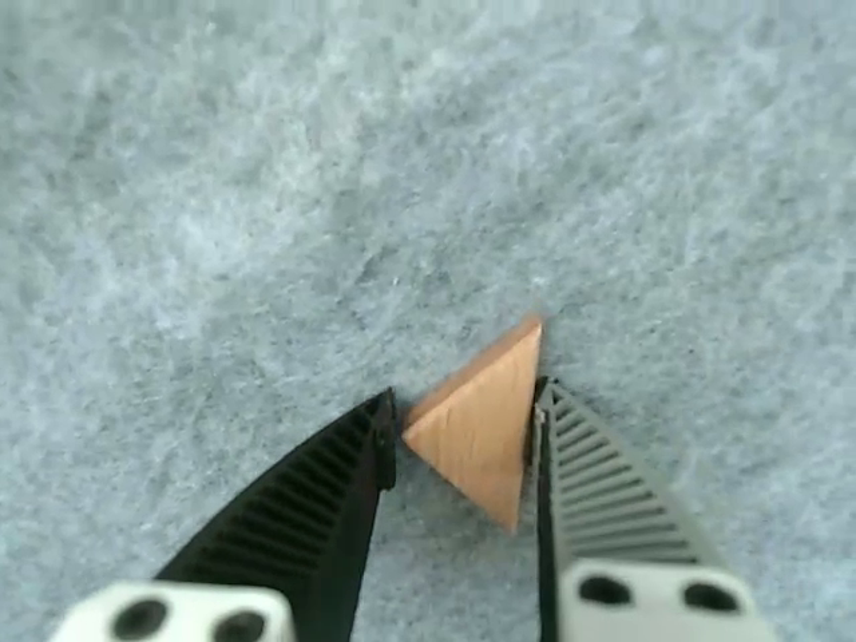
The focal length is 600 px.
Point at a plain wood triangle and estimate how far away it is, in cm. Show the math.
Position in the image: (468, 424)
Endpoints: (413, 408), (527, 423)
Size in pixels = √((527 - 413)² + (423 - 408)²) = 115 px
Physical size ≈ 2.2 cm
Depth = focal length × physical size / size in pixels = 600 × 2.2 / 115 = 11.5 cm
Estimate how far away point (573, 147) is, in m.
0.095
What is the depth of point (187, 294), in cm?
10.3
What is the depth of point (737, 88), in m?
0.093
